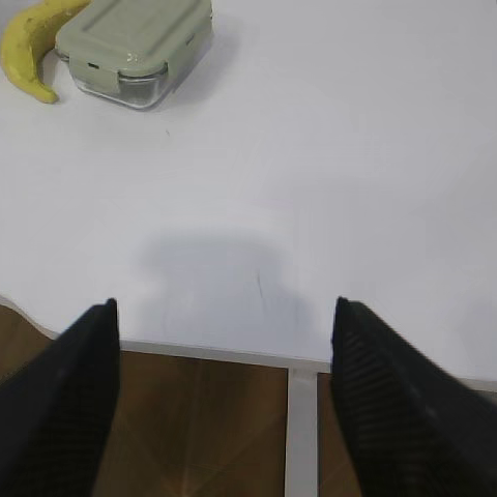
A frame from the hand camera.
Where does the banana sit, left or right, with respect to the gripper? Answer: Left
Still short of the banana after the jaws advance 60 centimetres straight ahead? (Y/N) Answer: N
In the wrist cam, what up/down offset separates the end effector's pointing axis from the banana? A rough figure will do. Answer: 4 centimetres up
